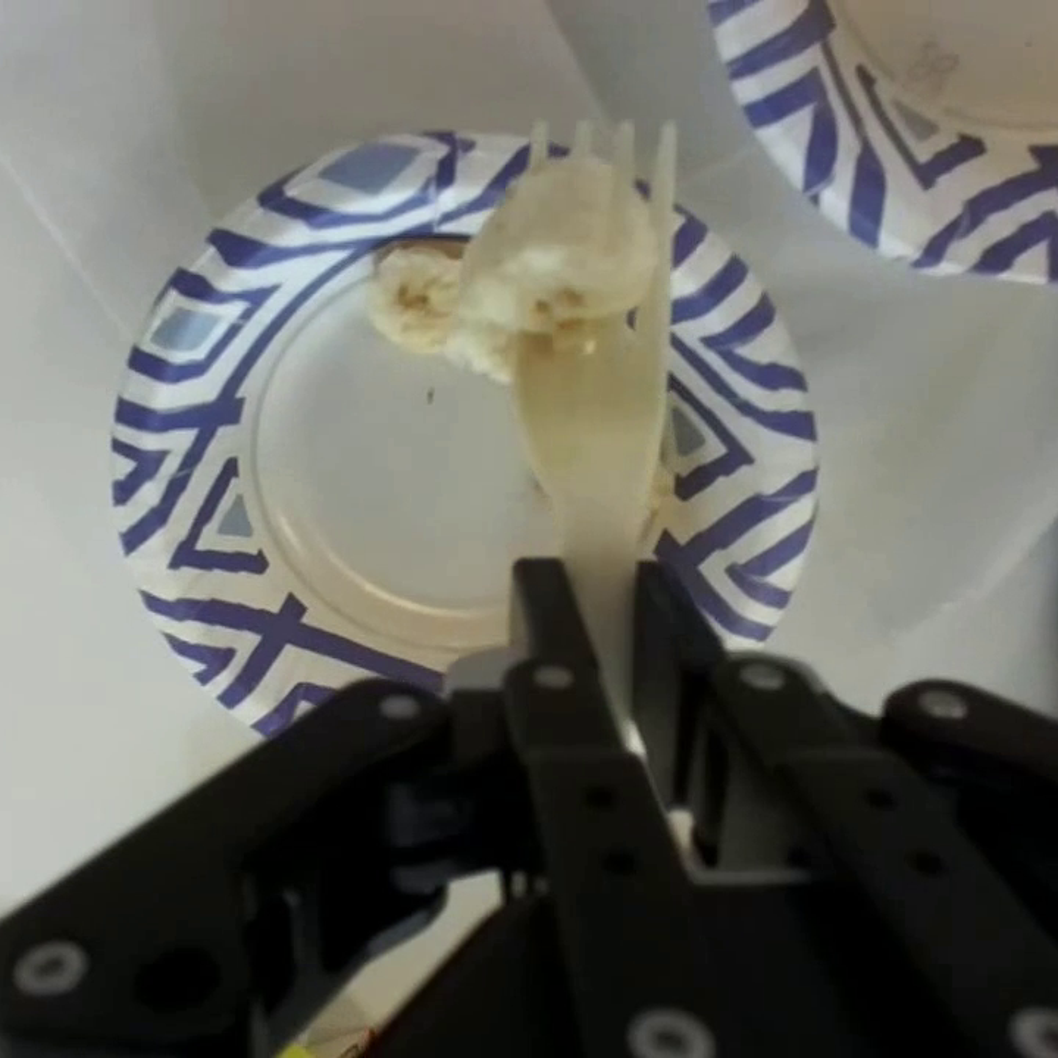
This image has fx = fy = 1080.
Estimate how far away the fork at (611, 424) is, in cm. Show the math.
True span ≈ 2.3 cm
Edges: (520, 421), (664, 427)
Span in the image = √((664 − 520)² + (427 − 421)²) = 144 px
Depth = focal length × true span ÷ span in the image = 1080 × 2.3 ÷ 144 = 17.2 cm
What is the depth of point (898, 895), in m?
0.085
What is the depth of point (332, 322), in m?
0.247
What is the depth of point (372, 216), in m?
0.210
